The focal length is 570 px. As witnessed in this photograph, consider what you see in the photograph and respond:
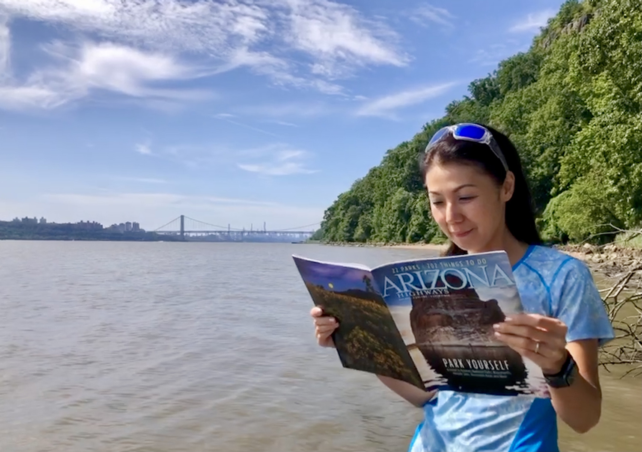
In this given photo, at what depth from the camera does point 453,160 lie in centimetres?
150

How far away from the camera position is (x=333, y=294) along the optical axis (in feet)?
5.16

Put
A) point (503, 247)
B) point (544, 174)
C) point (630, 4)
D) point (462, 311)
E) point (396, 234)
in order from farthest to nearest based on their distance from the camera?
point (396, 234) → point (544, 174) → point (630, 4) → point (503, 247) → point (462, 311)

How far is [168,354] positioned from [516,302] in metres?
7.48

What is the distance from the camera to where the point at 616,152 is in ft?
56.4

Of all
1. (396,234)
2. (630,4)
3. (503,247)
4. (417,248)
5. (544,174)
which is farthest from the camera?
(396,234)

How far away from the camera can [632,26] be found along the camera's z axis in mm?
15234

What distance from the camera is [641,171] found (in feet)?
56.4

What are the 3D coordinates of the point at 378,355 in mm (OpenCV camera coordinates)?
(157, 353, 1557)

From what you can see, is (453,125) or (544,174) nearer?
(453,125)

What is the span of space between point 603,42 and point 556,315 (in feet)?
58.4

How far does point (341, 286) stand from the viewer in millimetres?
1514

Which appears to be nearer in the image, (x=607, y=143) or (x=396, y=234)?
(x=607, y=143)

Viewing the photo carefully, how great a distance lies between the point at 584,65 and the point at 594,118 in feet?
9.91

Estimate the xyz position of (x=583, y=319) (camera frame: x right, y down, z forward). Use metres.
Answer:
(0.59, 0.21, 1.28)

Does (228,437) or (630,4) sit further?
(630,4)

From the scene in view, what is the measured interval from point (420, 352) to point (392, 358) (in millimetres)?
115

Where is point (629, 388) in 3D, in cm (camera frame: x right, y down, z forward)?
(296, 156, 550)

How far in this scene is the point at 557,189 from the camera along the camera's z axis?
31.2 metres

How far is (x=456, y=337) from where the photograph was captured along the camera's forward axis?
52.3 inches

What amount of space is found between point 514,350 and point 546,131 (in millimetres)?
34277

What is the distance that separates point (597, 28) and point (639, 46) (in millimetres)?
1424

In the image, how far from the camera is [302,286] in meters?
18.6
